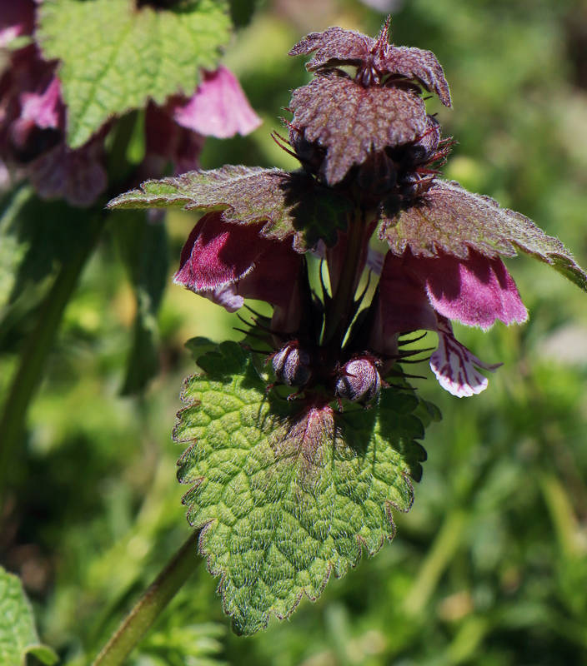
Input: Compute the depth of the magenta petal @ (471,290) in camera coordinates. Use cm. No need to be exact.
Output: 12
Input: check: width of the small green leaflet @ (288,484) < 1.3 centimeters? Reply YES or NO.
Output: NO
